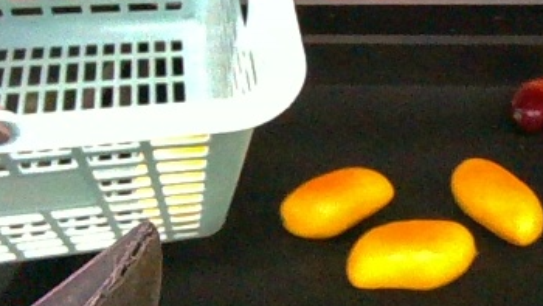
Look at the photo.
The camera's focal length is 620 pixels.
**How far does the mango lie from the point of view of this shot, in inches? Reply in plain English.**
Around 21.2 inches.

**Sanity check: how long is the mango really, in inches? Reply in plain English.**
Roughly 4.6 inches.

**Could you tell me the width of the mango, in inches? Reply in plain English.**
Somewhere near 2.5 inches.

